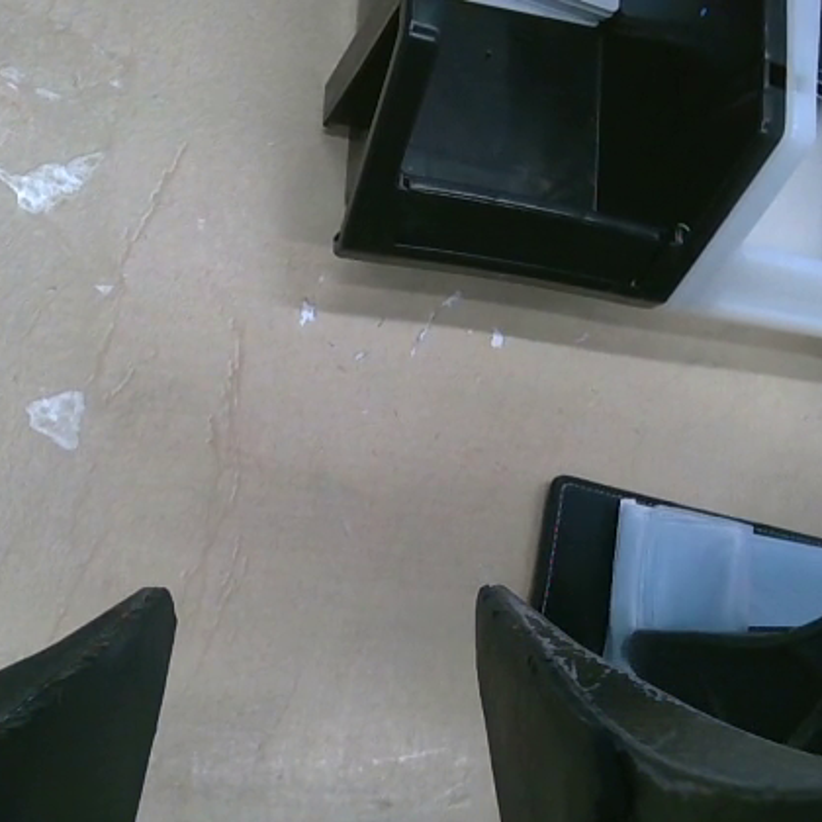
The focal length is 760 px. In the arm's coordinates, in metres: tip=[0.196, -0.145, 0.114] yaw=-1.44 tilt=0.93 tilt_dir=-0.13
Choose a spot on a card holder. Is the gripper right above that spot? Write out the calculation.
Card holder: pixel (580, 558)
Going straight down, the gripper lands at: (231, 570)
Error right in the picture ≈ 0.126 m
Error up in the picture ≈ 0.003 m
Picture right, in the arm's axes = (cos(yaw), sin(yaw)) = (cos(-1.44), sin(-1.44)) = (0.130, -0.991)
Picture up, in the arm's axes = (-sin(yaw), cos(yaw)) = (0.991, 0.130)
Move = error right * picture right + error up * picture up = 0.126 * (0.130, -0.991) + 0.003 * (0.991, 0.130) = (0.019, -0.124) m
New position = tip + move = (0.196, -0.145) + (0.019, -0.124) = (0.215, -0.269) m
Distance to move = sqrt(0.019^2 + (-0.124)^2) = 0.125 m
Lined up (within 0.02 m)? 0.125 >= 0.02, so no
